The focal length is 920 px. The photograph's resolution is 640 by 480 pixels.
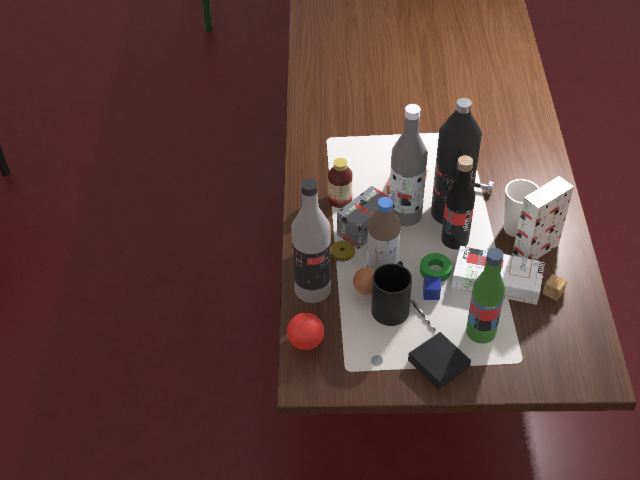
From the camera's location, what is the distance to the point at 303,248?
5.828 feet

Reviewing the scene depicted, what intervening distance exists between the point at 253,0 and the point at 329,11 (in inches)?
48.55

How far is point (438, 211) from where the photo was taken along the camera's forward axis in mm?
2020

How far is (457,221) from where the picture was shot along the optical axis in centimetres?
192.4

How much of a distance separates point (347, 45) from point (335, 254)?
2.545 feet

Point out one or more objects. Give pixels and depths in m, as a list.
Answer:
- gear (342,251): 1.974 m

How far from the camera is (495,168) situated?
7.088ft

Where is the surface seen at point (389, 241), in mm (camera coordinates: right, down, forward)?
(140, 3, 1853)

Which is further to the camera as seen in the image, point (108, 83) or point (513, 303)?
point (108, 83)

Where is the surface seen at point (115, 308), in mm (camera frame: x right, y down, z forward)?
(-595, 199, 2678)

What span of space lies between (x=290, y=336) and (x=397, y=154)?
0.441m

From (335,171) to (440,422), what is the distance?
78.6 cm

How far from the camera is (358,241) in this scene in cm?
197.3

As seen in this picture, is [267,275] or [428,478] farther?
[267,275]

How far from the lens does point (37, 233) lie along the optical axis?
2.888 m

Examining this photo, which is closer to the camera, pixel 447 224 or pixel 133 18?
pixel 447 224

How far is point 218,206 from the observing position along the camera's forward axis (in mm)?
2957

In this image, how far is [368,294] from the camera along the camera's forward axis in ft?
6.187
